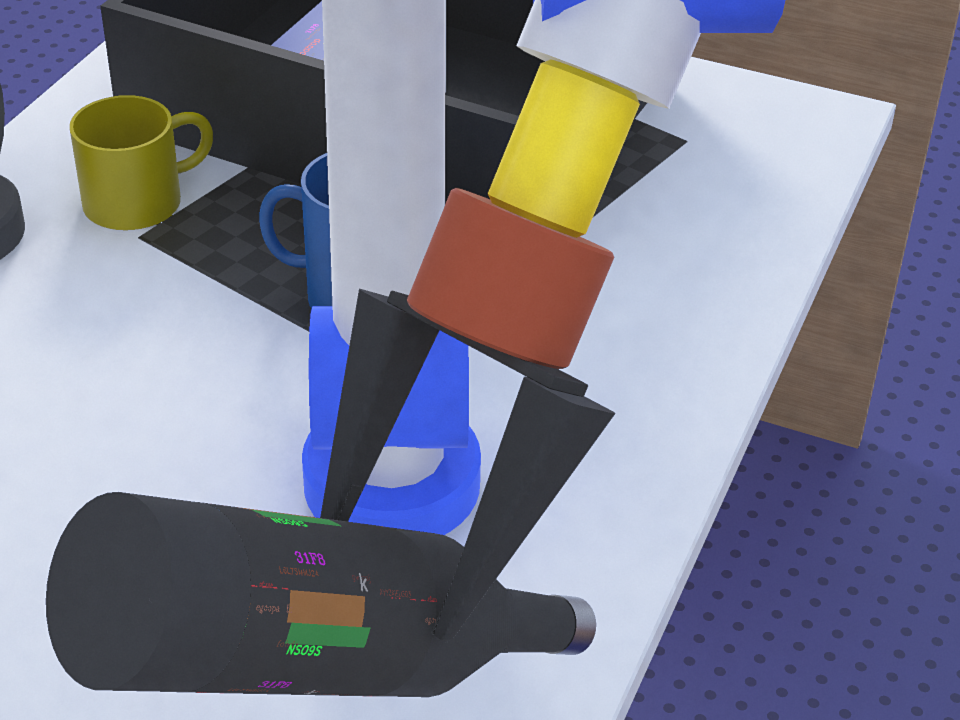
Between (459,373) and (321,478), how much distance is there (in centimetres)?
13.4

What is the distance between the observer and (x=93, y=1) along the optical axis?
302.1 cm

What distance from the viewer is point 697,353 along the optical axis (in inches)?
51.09

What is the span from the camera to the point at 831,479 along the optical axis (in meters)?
2.155

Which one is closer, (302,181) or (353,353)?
(353,353)

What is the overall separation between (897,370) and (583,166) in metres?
1.675

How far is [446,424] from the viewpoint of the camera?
108.4 cm

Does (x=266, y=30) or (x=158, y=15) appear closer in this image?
(x=158, y=15)

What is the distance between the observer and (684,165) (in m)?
1.486

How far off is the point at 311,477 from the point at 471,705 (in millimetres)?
196

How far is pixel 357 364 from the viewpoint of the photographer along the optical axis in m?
0.786

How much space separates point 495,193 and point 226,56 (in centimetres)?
72.1

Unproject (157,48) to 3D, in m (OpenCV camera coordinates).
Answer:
(-0.269, -0.260, 1.433)

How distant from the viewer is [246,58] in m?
1.395

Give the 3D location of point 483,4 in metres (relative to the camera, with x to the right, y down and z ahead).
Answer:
(0.003, -0.335, 1.615)

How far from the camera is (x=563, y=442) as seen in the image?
71.1cm
